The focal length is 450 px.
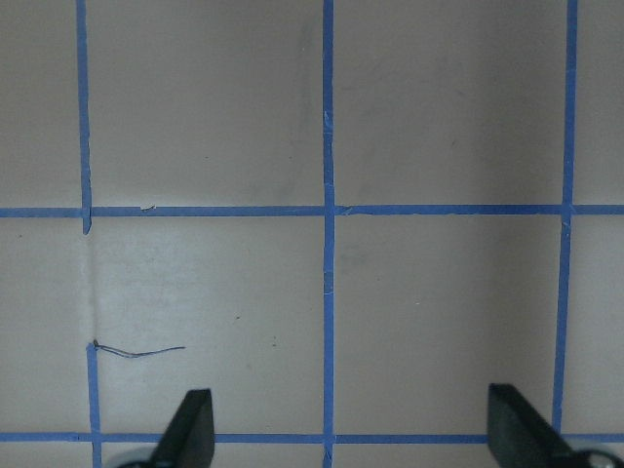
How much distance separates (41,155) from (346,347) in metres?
0.367

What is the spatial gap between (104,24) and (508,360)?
53.0cm

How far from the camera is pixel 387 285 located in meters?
0.464

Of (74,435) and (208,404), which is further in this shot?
(74,435)

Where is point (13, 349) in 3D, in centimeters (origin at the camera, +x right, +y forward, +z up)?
(-31.6, 47.4, -12.1)

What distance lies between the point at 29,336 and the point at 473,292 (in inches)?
18.22

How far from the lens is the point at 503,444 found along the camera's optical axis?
0.133m

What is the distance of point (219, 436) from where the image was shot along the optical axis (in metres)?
0.479

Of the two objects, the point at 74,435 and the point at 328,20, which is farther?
the point at 74,435

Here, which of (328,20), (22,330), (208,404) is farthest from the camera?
(22,330)

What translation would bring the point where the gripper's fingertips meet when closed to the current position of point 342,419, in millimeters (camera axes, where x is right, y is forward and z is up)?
(18, 316, -137)

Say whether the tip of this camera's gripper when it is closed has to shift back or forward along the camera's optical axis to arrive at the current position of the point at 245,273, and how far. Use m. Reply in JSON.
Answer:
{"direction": "forward", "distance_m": 0.305}

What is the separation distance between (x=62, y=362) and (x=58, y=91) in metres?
0.279

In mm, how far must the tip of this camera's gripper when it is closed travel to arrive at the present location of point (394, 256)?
311

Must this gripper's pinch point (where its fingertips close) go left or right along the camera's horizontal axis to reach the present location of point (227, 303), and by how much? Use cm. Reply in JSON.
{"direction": "left", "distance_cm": 10.1}

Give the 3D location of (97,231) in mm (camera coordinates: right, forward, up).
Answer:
(-221, 463, 3)

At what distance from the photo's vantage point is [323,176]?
456mm

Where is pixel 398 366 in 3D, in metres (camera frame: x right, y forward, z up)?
(0.087, 0.471, -0.137)

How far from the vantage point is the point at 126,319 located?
470mm

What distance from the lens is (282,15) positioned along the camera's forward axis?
1.455 ft

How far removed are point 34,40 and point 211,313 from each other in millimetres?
325

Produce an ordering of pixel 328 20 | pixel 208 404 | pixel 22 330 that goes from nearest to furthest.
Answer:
pixel 208 404 < pixel 328 20 < pixel 22 330

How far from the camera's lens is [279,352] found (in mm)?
471

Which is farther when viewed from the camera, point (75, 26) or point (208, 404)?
point (75, 26)

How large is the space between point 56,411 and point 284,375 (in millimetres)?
246

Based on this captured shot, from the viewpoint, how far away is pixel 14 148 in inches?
18.00

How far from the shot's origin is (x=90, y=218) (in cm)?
46.2
